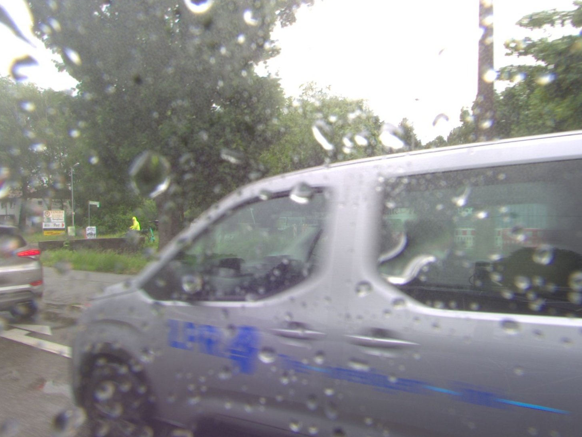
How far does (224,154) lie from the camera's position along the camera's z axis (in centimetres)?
1049

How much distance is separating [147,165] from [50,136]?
43.7 metres

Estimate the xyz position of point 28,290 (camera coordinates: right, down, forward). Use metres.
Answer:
(-4.16, 1.10, 6.24)

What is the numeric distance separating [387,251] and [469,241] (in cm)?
32

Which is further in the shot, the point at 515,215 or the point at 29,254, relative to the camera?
the point at 29,254

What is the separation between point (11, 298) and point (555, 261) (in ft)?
23.2

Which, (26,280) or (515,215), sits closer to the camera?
(515,215)

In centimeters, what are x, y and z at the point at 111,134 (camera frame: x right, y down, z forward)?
(-511, -228, 1124)

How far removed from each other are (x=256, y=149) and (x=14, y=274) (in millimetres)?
6329

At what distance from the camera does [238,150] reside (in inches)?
413

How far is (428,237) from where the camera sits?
140 centimetres

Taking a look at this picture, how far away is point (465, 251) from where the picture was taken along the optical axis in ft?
4.50

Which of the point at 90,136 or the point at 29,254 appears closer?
the point at 29,254

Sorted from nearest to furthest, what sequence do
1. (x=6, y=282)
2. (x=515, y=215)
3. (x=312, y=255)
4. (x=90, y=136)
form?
(x=515, y=215) < (x=312, y=255) < (x=6, y=282) < (x=90, y=136)

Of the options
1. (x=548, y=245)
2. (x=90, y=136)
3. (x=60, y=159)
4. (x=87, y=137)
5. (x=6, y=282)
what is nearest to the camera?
(x=548, y=245)

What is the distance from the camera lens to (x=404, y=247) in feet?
4.94

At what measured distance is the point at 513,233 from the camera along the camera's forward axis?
1.36 meters

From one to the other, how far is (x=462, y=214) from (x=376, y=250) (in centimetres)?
35

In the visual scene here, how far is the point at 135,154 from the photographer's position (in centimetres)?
1037

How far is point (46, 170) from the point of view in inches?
1870

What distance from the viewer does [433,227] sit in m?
1.44

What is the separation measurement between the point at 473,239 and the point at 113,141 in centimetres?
1153

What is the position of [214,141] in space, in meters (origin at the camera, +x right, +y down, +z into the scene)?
(-2.01, -1.95, 10.35)
